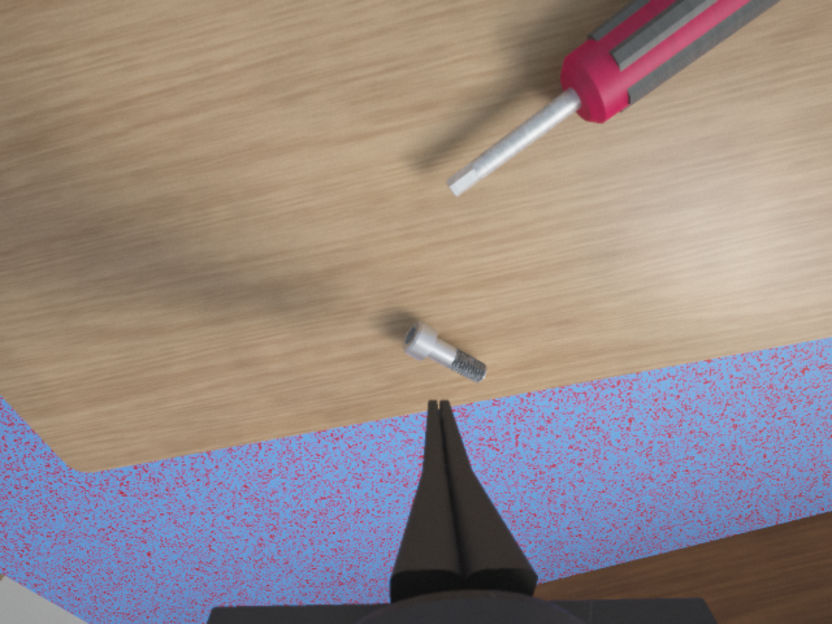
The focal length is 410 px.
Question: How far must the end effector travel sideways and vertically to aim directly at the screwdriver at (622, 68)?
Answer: That's 5.0 centimeters right and 10.6 centimeters up.

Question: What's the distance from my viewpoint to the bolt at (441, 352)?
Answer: It's 17.7 centimeters away.

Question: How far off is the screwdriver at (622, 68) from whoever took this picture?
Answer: Estimated at 11.6 centimeters.

